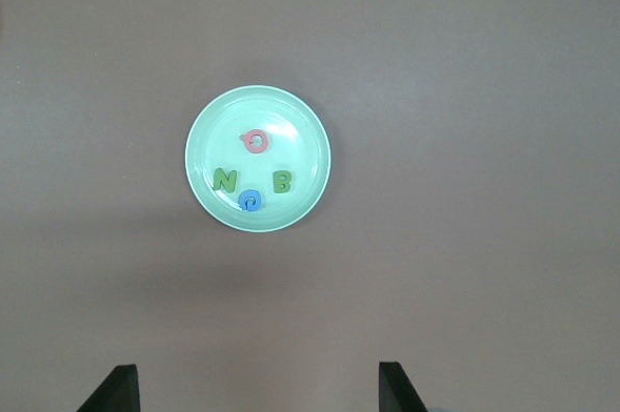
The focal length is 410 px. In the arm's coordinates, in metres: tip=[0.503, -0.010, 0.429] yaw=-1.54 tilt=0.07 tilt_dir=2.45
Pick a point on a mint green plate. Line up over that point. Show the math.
Mint green plate: at (258, 147)
Where the gripper would land: (288, 214)
Offset right in the picture ≈ -0.041 m
Offset up in the picture ≈ 0.094 m
Picture right, in the arm's axes = (cos(yaw), sin(yaw)) = (cos(-1.54), sin(-1.54)) = (0.031, -1.000)
Picture up, in the arm's axes = (-sin(yaw), cos(yaw)) = (1.000, 0.031)
Move = offset right × picture right + offset up × picture up = -0.041 × (0.031, -1.000) + 0.094 × (1.000, 0.031) = (0.093, 0.044) m
Goal = tip + move = (0.503, -0.010) + (0.093, 0.044) = (0.596, 0.034) m
Length of the move = √(0.093² + 0.044²) = 0.103 m
Lined up to begin with (within 0.02 m)? 0.103 ≥ 0.02, so no
